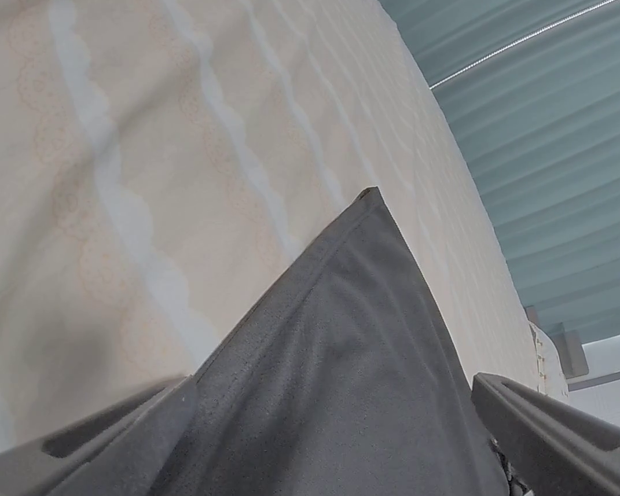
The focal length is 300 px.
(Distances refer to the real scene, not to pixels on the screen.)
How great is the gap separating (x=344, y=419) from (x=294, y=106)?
0.209 metres

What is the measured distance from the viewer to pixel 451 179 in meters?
0.635

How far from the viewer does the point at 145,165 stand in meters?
0.112

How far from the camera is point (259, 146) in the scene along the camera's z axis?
167 mm

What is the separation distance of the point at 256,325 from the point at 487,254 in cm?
79.2

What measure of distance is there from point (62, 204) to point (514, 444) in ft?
0.513

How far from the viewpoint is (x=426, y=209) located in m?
0.382

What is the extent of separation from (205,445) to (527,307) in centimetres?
189.6

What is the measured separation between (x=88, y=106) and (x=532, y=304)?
6.382 feet

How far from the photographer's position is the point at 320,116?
0.236 meters

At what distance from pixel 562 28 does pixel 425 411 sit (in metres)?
1.608

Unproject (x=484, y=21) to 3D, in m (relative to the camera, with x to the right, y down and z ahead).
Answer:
(0.776, -1.020, 1.008)

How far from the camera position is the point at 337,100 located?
10.74 inches

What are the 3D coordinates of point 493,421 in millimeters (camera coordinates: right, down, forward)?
(55, 54, 75)

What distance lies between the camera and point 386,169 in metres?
0.310

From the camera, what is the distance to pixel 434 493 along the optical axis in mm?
188

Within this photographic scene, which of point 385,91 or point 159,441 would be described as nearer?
point 159,441

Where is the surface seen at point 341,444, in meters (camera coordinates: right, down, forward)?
(0.015, 0.104, 0.142)

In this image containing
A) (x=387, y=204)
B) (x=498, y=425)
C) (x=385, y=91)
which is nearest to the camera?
(x=498, y=425)

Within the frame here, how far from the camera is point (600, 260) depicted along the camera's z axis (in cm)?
115.0

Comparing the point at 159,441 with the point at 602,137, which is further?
the point at 602,137

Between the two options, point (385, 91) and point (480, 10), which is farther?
point (480, 10)

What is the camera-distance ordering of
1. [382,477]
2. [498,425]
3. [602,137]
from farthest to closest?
1. [602,137]
2. [382,477]
3. [498,425]
